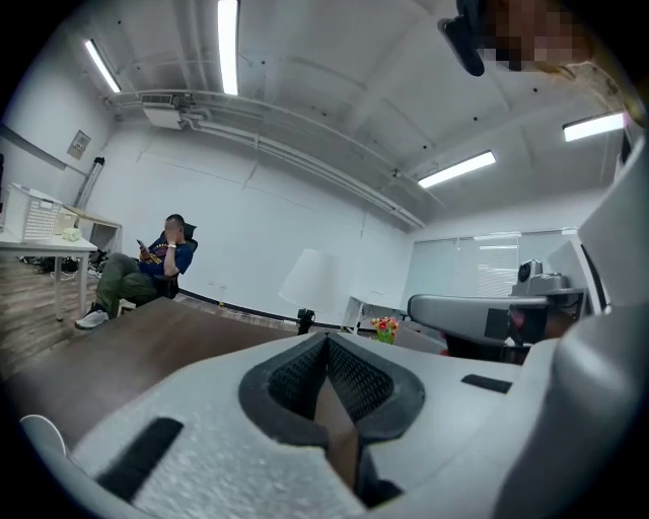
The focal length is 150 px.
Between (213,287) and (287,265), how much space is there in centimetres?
132.0

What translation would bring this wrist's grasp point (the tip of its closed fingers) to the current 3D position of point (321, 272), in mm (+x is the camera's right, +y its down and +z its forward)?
(-13, -14, 326)

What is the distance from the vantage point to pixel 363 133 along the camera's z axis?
2386mm

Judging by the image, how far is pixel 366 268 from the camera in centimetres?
313.5

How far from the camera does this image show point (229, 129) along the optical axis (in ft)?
5.590

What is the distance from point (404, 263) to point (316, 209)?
241.9 centimetres

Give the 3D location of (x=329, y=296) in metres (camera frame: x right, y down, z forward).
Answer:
(0.015, 0.109, 0.426)

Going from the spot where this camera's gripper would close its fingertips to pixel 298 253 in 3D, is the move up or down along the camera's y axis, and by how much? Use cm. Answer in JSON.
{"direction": "up", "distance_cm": 13.4}

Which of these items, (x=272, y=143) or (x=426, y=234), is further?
(x=426, y=234)

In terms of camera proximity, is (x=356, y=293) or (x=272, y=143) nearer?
(x=272, y=143)

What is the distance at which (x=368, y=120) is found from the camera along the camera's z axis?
2.065 metres

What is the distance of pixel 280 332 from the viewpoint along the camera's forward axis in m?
0.605

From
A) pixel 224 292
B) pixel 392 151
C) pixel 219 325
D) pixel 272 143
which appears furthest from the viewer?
pixel 392 151

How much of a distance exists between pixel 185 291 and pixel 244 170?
91.81 inches

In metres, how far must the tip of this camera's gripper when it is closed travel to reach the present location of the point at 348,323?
3.195

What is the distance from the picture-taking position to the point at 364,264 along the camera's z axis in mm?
3124

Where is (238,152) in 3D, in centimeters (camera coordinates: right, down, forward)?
(-157.8, -197.6, 228.8)

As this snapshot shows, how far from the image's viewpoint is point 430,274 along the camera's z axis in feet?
8.958

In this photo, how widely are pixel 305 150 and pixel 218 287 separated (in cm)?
293.1

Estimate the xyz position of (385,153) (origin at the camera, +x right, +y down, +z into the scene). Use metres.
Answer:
(1.276, -2.161, 2.647)

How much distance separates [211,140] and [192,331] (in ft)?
11.439

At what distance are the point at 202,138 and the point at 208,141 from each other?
174 millimetres

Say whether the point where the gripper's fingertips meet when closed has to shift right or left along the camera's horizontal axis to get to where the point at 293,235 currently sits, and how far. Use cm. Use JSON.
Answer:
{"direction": "left", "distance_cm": 54.1}

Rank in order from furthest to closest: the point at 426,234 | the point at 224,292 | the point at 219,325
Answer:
the point at 426,234 > the point at 224,292 > the point at 219,325

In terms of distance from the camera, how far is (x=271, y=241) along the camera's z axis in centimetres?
252.0

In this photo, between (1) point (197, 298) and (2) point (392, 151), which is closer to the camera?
(1) point (197, 298)

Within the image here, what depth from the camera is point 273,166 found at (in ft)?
8.304
